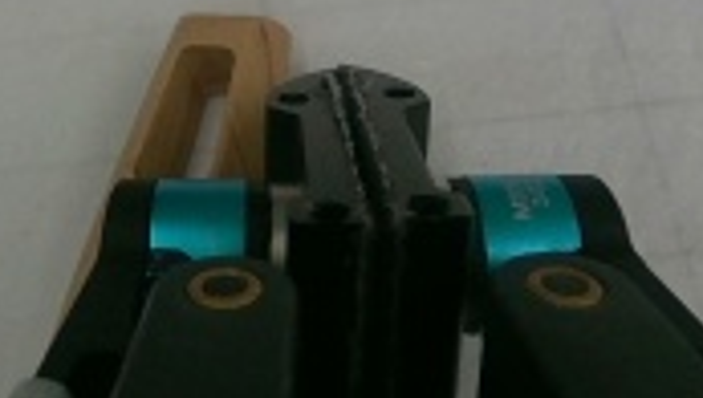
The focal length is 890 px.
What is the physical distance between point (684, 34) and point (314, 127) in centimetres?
6.3

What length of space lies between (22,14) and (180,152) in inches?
1.61

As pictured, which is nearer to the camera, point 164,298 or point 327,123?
point 164,298

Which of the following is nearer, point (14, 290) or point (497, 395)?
point (497, 395)

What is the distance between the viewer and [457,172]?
0.376 ft

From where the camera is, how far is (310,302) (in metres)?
0.073

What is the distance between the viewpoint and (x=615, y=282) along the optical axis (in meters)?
0.067

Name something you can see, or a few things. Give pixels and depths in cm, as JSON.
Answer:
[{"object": "slotted handle", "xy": [221, 87], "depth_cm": 10.4}]

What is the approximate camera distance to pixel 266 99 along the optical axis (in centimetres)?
9.2

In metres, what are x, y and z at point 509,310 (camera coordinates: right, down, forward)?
(0.011, 0.008, 0.065)

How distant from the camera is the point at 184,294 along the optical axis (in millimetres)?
62

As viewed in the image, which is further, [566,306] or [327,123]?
[327,123]

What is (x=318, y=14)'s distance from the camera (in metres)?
0.122

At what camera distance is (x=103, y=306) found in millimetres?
70

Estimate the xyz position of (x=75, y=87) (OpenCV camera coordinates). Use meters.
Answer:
(-0.038, -0.015, 0.117)

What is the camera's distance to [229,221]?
0.075 m

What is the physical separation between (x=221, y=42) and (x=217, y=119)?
1.0 cm
